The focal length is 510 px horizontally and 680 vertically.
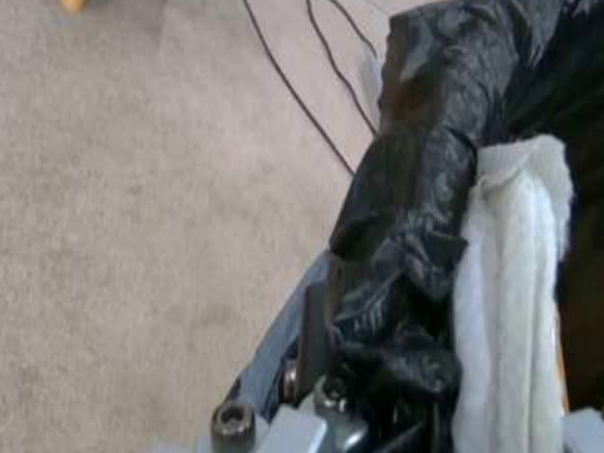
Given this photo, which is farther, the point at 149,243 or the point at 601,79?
the point at 149,243

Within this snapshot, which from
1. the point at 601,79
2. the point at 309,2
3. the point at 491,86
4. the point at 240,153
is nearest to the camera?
the point at 491,86

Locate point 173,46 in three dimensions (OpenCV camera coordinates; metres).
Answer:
(-0.235, -0.250, 0.986)

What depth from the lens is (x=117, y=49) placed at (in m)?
0.89

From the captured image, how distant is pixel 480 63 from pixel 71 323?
1.885 ft

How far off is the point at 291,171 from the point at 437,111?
2.925ft

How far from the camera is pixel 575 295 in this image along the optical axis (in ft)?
0.72

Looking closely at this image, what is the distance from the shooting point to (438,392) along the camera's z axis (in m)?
0.09

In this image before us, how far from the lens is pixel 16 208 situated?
2.054ft

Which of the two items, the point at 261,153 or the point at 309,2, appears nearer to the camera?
the point at 261,153

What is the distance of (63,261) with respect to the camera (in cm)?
62.4

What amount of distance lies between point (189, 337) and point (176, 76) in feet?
1.39

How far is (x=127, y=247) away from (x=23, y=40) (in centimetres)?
29.5

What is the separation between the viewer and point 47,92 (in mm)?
752

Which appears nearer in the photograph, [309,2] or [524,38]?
[524,38]

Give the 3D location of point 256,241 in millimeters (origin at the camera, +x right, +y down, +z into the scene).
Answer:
(-70, 19, 833)

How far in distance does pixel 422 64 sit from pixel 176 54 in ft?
3.04

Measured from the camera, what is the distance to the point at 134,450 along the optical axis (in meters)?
0.55

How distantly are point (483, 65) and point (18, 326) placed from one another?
22.46 inches

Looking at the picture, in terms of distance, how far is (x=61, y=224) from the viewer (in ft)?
2.13

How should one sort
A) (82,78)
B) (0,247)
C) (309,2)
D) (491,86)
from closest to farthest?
1. (491,86)
2. (0,247)
3. (82,78)
4. (309,2)

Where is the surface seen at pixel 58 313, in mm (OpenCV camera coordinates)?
(-270, 74, 586)

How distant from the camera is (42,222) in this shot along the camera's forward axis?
638 millimetres
